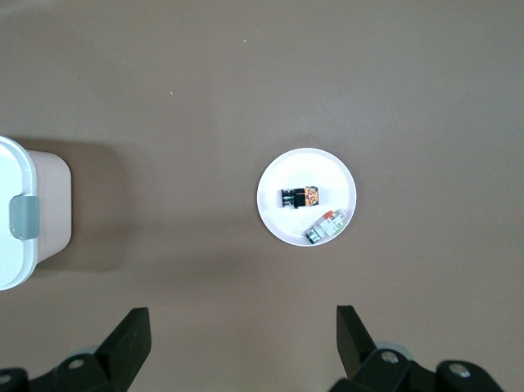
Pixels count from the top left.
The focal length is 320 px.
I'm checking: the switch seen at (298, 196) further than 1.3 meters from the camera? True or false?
False.

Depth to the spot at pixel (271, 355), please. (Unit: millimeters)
641 millimeters.

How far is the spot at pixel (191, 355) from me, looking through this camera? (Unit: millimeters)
646 millimeters.

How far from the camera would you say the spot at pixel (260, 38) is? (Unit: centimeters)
57.7 centimeters.

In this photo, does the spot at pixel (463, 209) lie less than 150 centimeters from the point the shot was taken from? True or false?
True.

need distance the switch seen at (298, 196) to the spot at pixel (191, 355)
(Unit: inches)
15.6 inches.

